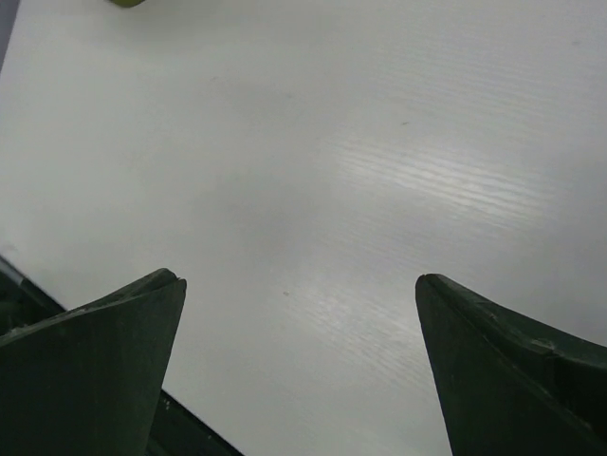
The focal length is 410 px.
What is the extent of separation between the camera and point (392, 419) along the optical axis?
11.58 inches

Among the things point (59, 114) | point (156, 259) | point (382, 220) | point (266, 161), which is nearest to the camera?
point (382, 220)

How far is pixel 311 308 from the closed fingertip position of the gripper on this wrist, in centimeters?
18.7

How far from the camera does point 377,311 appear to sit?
1.000 feet

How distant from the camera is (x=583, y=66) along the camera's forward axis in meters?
0.253

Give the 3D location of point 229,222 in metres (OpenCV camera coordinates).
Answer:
(-0.068, -0.005, 0.376)

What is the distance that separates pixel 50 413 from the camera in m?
0.071

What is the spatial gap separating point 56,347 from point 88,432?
22 millimetres

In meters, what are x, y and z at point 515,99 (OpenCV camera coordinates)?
(0.141, -0.086, 0.270)

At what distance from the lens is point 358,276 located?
0.314 m

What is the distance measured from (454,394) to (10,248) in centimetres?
61.9

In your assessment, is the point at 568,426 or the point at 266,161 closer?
the point at 568,426

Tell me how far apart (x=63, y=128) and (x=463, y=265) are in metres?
0.497

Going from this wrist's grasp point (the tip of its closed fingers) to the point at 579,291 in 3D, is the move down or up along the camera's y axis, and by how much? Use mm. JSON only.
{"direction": "down", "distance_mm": 21}

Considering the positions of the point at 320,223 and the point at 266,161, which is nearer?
the point at 320,223

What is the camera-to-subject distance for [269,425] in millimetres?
341

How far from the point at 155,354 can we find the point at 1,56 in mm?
715

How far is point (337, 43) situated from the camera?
1.104ft

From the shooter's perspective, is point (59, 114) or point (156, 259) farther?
point (59, 114)

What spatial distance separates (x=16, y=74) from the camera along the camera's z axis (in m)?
0.572

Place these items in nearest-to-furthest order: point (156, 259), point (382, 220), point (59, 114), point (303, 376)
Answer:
point (382, 220) < point (303, 376) < point (156, 259) < point (59, 114)

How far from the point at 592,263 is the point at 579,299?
0.076 ft

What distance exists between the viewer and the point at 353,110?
1.067 ft

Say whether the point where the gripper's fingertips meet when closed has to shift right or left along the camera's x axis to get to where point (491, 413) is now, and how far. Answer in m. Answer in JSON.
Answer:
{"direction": "right", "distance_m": 0.045}

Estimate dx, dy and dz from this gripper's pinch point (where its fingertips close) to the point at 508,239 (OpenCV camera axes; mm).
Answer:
(136, -10, 117)

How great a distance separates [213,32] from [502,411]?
0.413 metres

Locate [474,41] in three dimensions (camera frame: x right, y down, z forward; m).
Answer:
(0.121, -0.131, 0.285)
